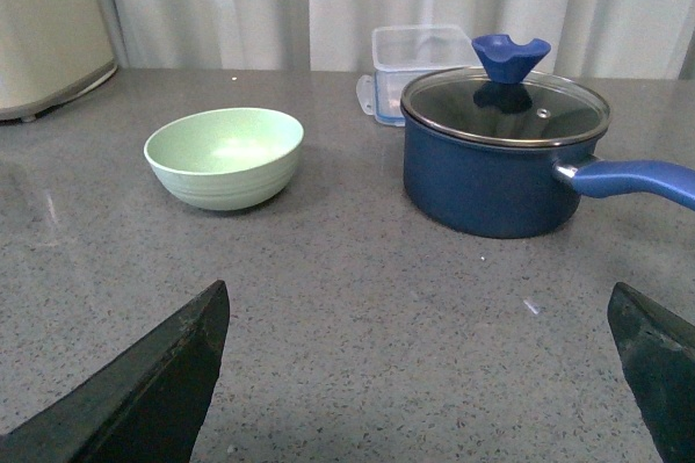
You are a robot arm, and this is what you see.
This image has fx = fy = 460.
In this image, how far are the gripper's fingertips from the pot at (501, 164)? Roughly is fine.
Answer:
25 centimeters
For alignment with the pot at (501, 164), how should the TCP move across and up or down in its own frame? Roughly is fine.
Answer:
8 centimeters right, 8 centimeters down
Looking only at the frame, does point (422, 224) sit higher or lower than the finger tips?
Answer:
higher
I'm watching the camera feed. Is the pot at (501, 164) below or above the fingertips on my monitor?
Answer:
above
